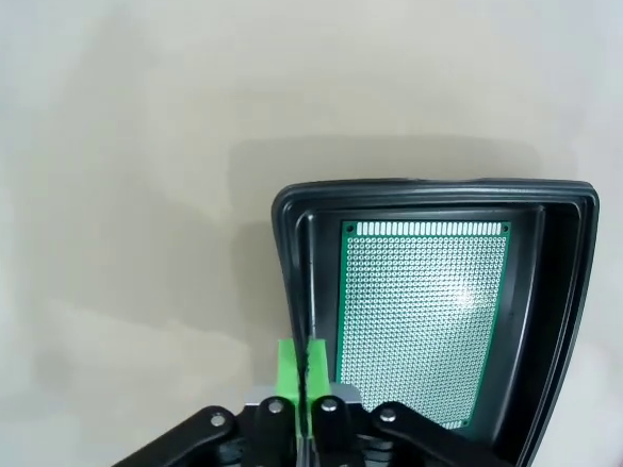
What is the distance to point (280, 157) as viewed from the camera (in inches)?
5.85

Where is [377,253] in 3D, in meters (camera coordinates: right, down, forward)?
(0.028, 0.008, 0.161)

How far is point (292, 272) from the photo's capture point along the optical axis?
0.124 metres

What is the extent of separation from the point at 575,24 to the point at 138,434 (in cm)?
31.8

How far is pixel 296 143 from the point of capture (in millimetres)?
148

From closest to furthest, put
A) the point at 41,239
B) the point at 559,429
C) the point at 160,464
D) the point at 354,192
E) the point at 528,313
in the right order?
the point at 160,464
the point at 354,192
the point at 41,239
the point at 528,313
the point at 559,429

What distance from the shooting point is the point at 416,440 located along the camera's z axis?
0.087m

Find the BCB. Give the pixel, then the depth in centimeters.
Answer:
[422,313], 17.1 centimeters

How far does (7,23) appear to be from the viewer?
119 mm

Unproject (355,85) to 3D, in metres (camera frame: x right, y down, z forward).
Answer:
(0.017, -0.058, 0.143)

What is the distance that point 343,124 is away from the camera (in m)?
0.147

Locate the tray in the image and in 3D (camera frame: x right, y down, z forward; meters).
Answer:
(559, 302), at (0.120, 0.032, 0.156)

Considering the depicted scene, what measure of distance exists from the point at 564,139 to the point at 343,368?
6.13 inches

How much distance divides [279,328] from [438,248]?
79 mm

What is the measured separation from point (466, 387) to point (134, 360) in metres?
0.172

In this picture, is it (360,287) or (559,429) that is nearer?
(360,287)

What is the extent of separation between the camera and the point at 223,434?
87mm

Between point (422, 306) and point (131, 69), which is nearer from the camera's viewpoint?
point (131, 69)

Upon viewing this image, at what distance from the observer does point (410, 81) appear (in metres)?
0.144
